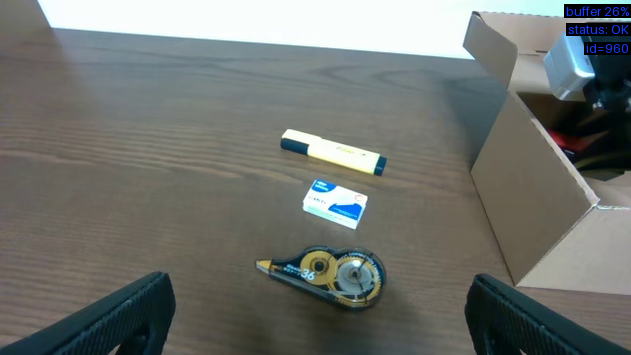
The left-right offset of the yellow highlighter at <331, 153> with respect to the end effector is 1.5 cm to the right.
